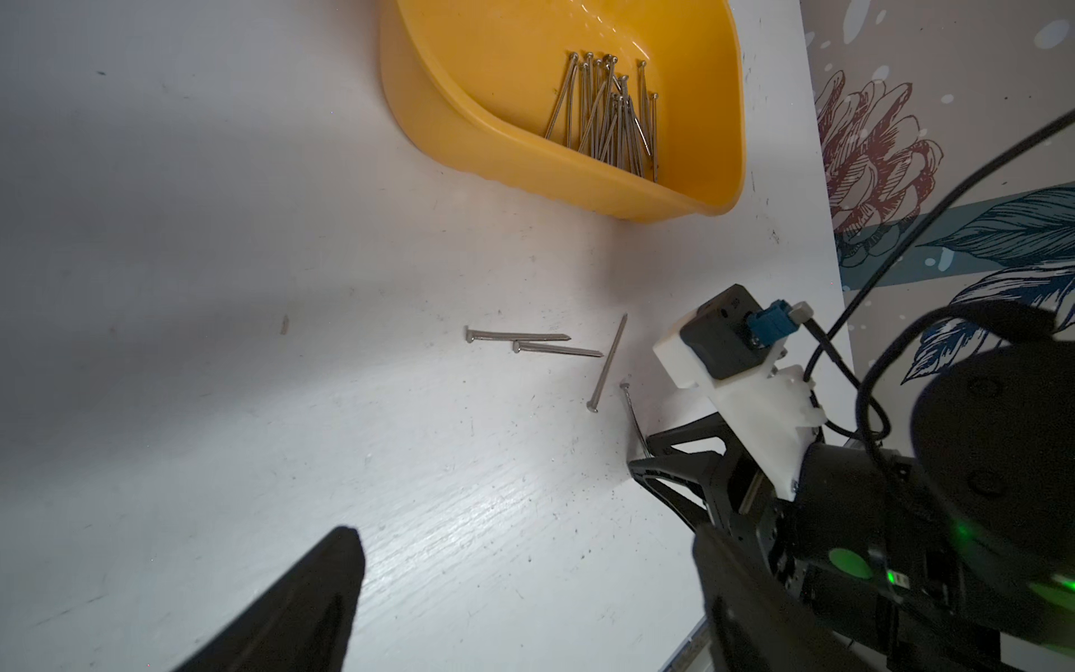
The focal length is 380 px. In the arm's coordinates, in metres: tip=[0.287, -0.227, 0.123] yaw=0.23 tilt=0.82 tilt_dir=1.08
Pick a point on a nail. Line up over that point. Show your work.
Nail: pixel (520, 344)
Going straight down, the gripper lands at: (401, 460)
Error right in the image: about 0.068 m
Error up in the image: about 0.056 m
Image right, in the arm's axes = (cos(yaw), sin(yaw)) = (cos(0.23), sin(0.23)) = (0.974, 0.228)
Image up, in the arm's axes = (-sin(yaw), cos(yaw)) = (-0.228, 0.974)
Move = error right * image right + error up * image up = 0.068 * (0.974, 0.228) + 0.056 * (-0.228, 0.974) = (0.053, 0.070) m
Target = tip + move = (0.287, -0.227) + (0.053, 0.070) = (0.340, -0.157) m
Length of the move = sqrt(0.053^2 + 0.070^2) = 0.088 m
Lined up to begin with (within 0.02 m)? 0.088 >= 0.02, so no
